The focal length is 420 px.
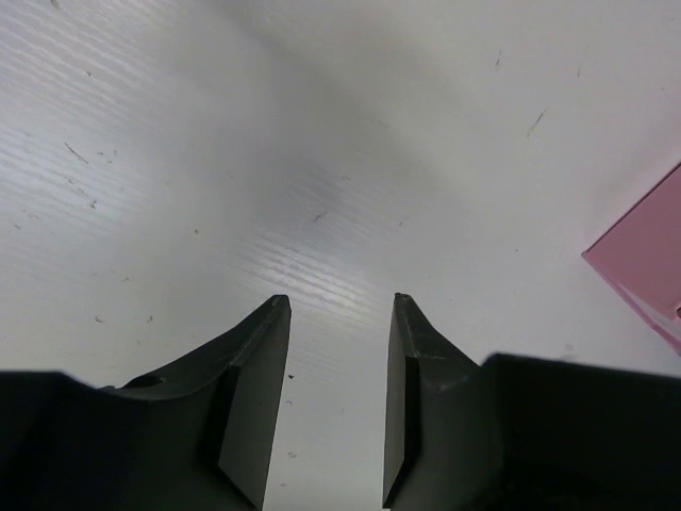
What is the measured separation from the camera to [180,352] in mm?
252

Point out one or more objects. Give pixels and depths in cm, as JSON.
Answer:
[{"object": "pink bin", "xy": [643, 256], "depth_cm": 26.9}]

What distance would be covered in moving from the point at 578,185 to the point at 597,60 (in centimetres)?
7.6

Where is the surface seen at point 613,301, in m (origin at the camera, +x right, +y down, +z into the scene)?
(0.227, 0.035, 0.344)

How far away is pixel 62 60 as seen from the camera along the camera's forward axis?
16.2 cm

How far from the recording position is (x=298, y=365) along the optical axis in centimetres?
28.4

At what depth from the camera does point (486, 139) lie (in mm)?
232

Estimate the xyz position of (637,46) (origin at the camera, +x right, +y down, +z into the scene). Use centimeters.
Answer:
(16.3, -11.7, 22.7)

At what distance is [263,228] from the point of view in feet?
0.733

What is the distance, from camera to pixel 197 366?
0.266 ft

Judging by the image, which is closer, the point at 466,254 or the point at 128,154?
the point at 128,154

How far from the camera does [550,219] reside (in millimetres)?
276

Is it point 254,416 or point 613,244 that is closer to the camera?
point 254,416

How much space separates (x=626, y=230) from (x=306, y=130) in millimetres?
233

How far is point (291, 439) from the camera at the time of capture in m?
0.324

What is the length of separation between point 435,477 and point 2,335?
0.808 feet

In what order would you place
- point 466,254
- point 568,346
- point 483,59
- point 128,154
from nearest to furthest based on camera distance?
1. point 128,154
2. point 483,59
3. point 466,254
4. point 568,346

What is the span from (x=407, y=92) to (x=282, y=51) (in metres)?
0.064
